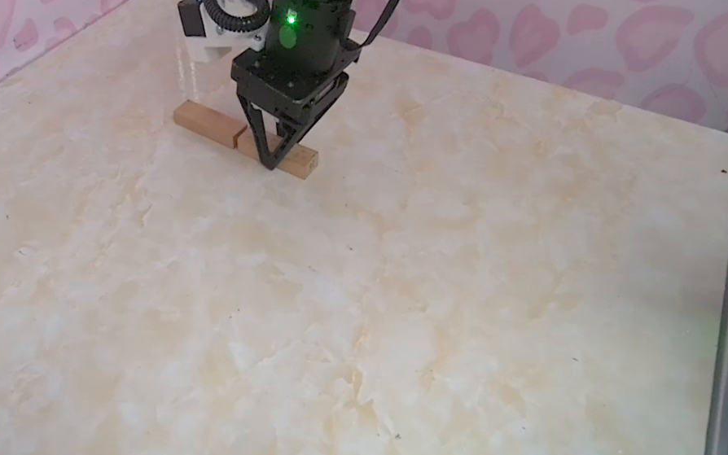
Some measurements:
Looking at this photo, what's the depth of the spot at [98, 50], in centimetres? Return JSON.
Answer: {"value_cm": 63.4}
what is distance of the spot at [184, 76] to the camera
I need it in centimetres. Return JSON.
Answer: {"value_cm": 60.4}
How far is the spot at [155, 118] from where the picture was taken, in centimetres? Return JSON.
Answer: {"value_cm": 55.3}
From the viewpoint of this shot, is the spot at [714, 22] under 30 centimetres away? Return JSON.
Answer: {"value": false}
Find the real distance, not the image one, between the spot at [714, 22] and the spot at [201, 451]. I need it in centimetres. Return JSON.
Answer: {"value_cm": 61.7}
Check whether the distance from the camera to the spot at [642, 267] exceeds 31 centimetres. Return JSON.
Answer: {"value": true}
